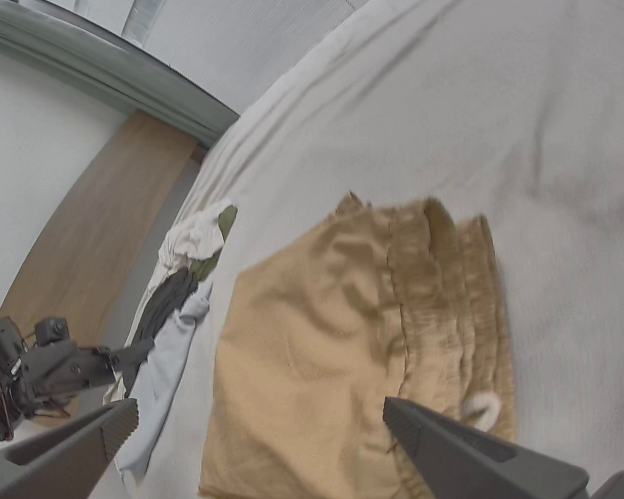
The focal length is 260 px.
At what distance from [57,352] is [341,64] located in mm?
670

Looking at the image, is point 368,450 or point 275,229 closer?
point 368,450

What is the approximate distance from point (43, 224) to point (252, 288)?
1.099 metres

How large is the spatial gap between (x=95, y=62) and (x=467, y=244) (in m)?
1.564

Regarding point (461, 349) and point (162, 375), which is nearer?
point (461, 349)

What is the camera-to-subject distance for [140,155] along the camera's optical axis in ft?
3.481

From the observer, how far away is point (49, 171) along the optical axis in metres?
0.774

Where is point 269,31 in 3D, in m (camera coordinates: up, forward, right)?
(0.939, 0.935, -0.136)

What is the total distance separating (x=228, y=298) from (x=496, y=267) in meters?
0.335

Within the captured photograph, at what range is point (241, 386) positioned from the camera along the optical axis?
21.3 centimetres

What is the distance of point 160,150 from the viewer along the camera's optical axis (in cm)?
114.6

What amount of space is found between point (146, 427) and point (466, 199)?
539 millimetres

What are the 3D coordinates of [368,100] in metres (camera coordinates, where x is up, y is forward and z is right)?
(0.212, 0.354, 0.086)

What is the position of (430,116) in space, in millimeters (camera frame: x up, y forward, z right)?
(135, 249, 125)

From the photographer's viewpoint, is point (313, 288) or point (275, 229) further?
point (275, 229)

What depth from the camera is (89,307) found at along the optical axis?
2.349 ft

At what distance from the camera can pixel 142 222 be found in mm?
972

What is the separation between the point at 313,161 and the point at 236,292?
0.721 ft

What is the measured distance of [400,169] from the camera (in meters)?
0.247

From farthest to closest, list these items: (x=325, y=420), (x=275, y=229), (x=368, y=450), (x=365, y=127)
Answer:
(x=275, y=229)
(x=365, y=127)
(x=325, y=420)
(x=368, y=450)

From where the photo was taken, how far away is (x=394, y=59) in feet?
1.170

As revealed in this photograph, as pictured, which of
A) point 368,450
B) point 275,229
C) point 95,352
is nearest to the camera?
point 368,450

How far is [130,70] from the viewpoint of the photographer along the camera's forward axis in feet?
2.981
